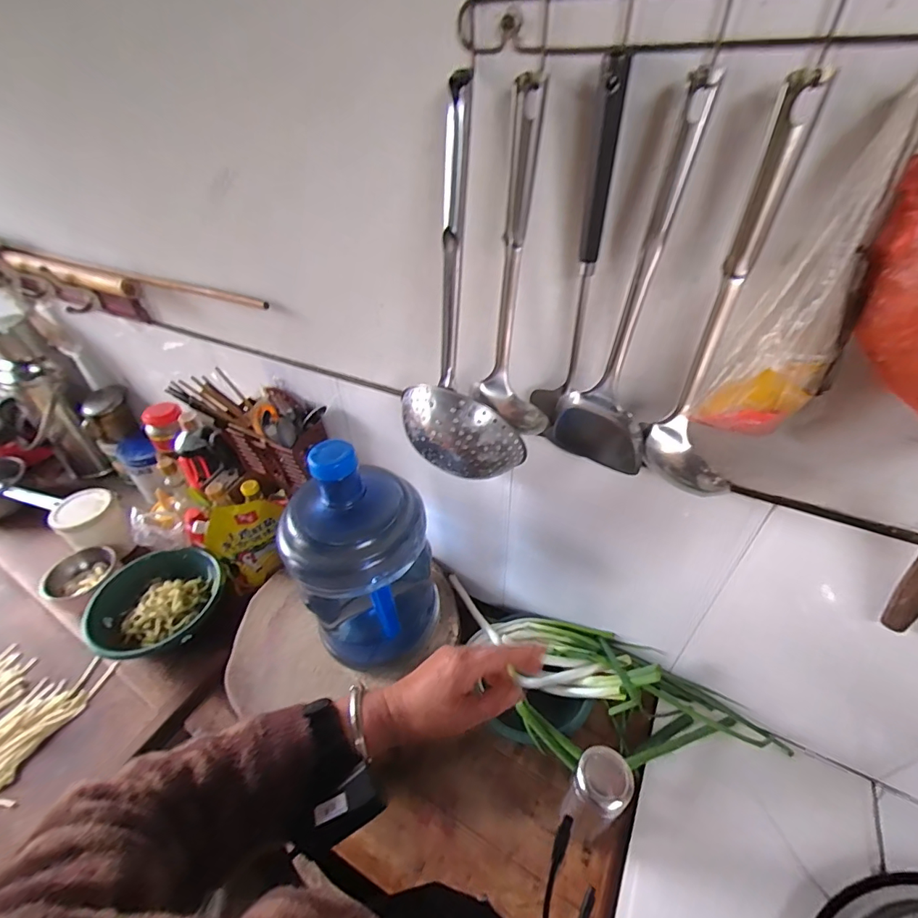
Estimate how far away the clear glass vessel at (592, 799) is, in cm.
57.8
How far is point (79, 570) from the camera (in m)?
0.89
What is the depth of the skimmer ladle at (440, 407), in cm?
47.0
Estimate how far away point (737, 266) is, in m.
0.35
